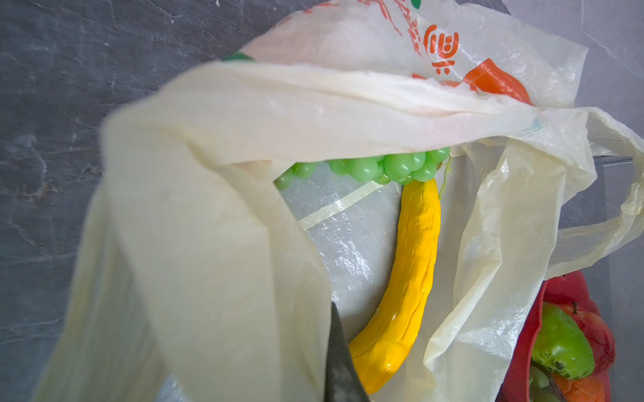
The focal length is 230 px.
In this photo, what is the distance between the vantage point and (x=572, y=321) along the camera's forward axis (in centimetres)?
24.1

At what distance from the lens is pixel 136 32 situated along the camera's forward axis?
126 millimetres

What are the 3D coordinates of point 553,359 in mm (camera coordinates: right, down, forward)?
(233, 157, 227)

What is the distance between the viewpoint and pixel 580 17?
41.0cm

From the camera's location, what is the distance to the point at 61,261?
0.341 ft

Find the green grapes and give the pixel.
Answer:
(383,168)

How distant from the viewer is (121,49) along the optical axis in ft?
0.402

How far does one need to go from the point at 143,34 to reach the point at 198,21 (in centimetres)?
3.2

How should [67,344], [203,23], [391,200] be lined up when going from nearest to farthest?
[67,344] → [203,23] → [391,200]

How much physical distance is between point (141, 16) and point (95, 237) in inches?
4.55

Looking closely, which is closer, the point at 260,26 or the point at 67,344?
the point at 67,344

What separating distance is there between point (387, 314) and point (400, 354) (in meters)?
0.023

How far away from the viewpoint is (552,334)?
9.11 inches

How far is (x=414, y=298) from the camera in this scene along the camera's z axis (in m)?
0.163

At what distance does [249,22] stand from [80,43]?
0.094 metres

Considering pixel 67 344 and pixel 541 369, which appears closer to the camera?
pixel 67 344

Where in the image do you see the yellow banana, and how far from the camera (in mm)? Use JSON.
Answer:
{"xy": [408, 289], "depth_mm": 166}

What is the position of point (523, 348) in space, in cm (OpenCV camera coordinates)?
(18.8, 13.7, 21.0)

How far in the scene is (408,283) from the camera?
169mm
